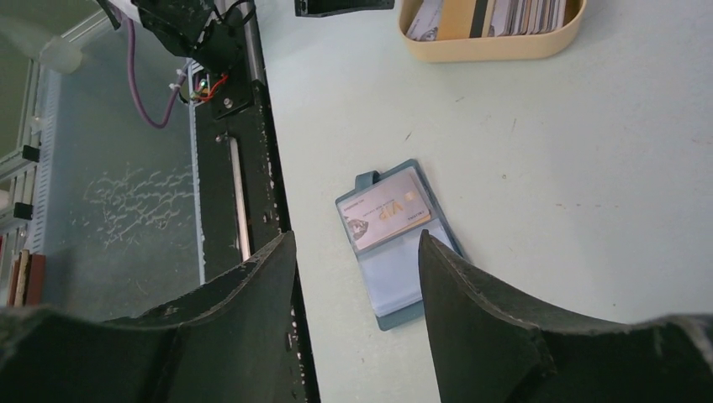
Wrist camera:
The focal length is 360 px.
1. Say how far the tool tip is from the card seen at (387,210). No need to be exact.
About 10 in straight-line.
